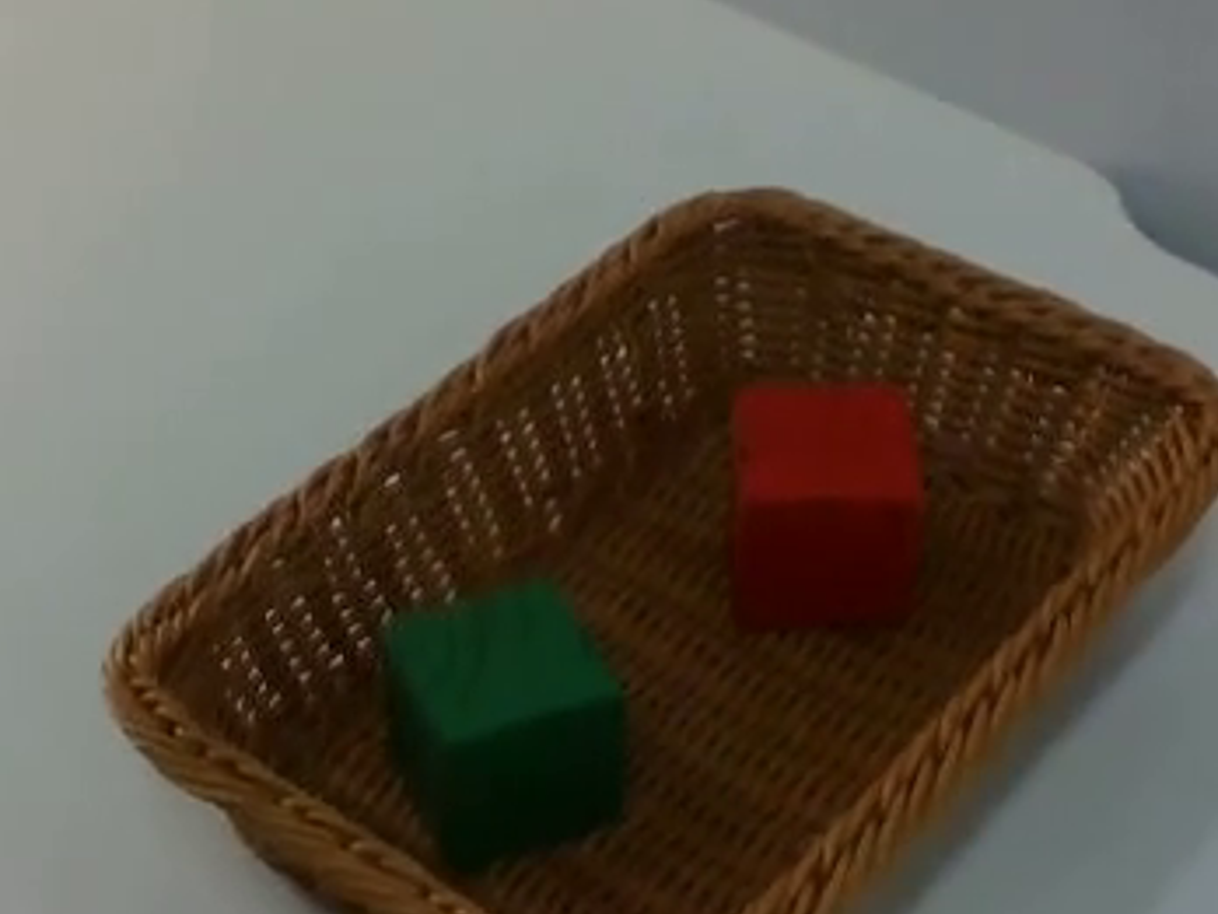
Prompt: Would someone be mistaken to describe the red cube at pixel [827, 530] as smaller than the brown wicker basket at pixel [789, 758]?
Response: no

Prompt: If the red cube at pixel [827, 530] were used as a stand-in for the size of the brown wicker basket at pixel [789, 758], would that underestimate or overestimate the size of the brown wicker basket at pixel [789, 758]?
Response: underestimate

